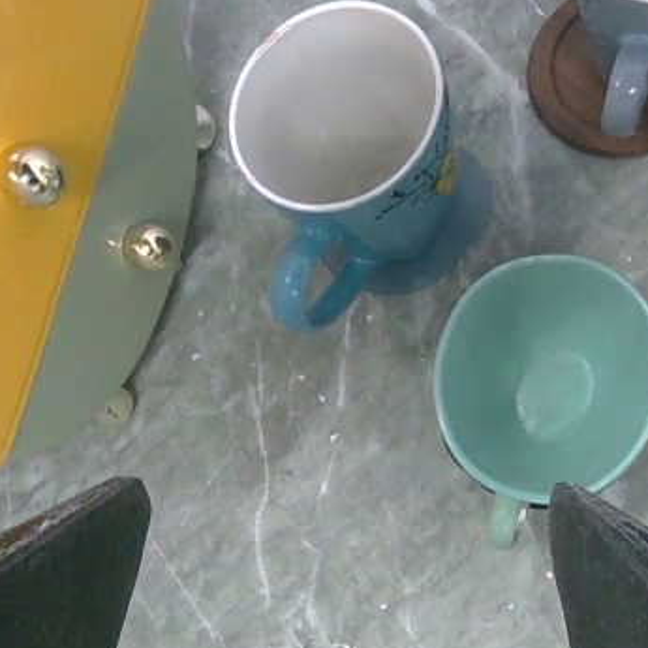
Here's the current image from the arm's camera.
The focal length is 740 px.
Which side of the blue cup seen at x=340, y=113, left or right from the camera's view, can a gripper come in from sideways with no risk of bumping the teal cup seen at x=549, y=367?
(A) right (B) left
B
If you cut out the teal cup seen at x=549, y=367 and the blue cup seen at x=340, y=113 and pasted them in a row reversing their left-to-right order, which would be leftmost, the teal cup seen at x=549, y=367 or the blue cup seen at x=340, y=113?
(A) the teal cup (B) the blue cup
A
